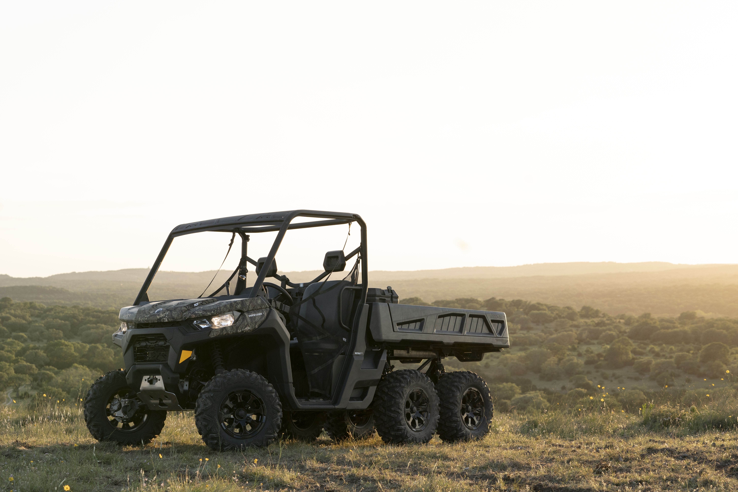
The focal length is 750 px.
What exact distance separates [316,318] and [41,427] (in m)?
4.17

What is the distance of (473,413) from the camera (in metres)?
10.3

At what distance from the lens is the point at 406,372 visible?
933 centimetres

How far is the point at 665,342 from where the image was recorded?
4409 centimetres

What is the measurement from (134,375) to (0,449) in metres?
1.80

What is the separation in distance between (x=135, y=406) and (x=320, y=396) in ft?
6.89

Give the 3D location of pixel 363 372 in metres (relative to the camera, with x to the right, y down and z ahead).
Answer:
(-0.06, 1.50, 8.91)

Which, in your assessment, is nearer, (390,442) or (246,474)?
(246,474)

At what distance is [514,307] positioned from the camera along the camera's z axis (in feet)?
195

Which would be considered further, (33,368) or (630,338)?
(630,338)

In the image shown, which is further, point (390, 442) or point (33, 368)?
point (33, 368)

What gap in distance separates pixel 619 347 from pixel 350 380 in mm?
32829

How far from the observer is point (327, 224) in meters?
10.1

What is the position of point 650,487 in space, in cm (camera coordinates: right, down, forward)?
(228, 196, 610)

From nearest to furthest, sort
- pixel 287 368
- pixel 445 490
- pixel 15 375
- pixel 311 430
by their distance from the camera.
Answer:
pixel 445 490, pixel 287 368, pixel 311 430, pixel 15 375

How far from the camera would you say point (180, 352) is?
24.3ft

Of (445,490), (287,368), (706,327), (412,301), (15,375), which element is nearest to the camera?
(445,490)

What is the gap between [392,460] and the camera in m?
7.55

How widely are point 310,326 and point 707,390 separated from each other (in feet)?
45.4

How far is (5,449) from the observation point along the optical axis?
8023mm

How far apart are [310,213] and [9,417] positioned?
6.29m

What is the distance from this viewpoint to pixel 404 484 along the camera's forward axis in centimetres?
627

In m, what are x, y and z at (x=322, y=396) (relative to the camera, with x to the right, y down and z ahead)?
(-0.54, 1.76, 8.79)
